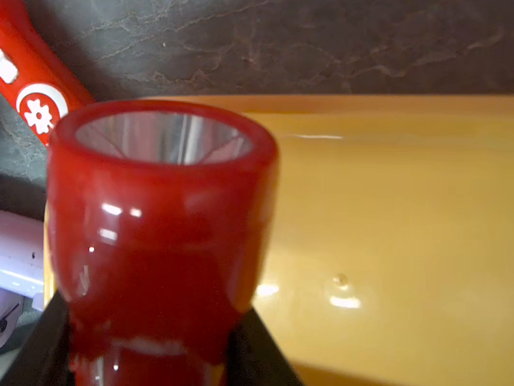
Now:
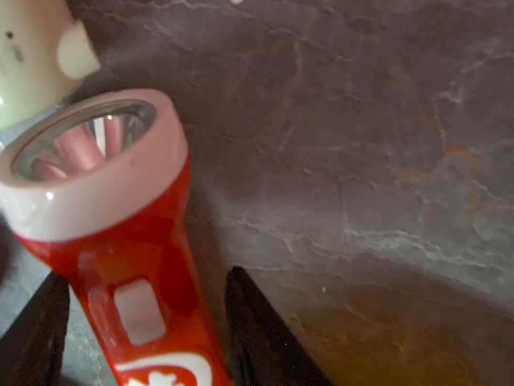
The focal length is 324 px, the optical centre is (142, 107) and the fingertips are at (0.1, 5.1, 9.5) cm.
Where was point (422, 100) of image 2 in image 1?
out of view
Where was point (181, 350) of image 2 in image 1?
[34, 83]
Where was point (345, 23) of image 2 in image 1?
out of view
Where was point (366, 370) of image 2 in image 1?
[235, 91]
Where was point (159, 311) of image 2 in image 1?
[10, 61]
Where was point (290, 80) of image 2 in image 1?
out of view
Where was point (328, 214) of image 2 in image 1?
out of view
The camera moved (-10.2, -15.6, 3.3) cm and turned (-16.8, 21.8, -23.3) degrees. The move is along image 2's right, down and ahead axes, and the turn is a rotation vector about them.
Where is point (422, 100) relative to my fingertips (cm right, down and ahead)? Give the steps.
In image 1: out of view, so can't triangulate
Depth ≈ 10.9 cm
Right of the camera = (x - centre x) * depth / focal length = (422 - 142) * 10.9 / 324 = 9.4 cm
Down from the camera = (y - centre y) * depth / focal length = (100 - 107) * 10.9 / 324 = -0.2 cm
From the fingertips = (right, down, depth) - fingertips = (9.4, -0.2, 10.9) - (0.1, 5.1, 9.5) = (9.3, -5.3, 1.4) cm
If I closed now, would that point be between the fingertips? no
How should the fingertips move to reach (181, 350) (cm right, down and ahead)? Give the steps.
In image 1: (34, 83)
Lens distortion: small
Corrected for the turn = (34, 83) rotated by (16.8, -21.8, 23.3) degrees = (-100, -123)
Shift in y = -123 - 350 = -473 px
Pixels from centre = -123 - 107 = -230 px
Depth = (focal length * move down - pixels from centre * move ahead) / shift = (324 * (-15.6) - (-230) * 3.3) / (-473) = (-5054.4 - (-759)) / (-473) = -4295.4 / (-473) = 9.1 cm
Right of the camera ≈ 1.1 cm
Down from the camera ≈ 6.3 cm
From the fingertips = (right, down, depth) - fingertips = (1.1, 6.3, 9.1) - (0.1, 5.1, 9.5) = (1.0, 1.2, -0.4) cm
If I closed now, would that point be between the fingertips? yes
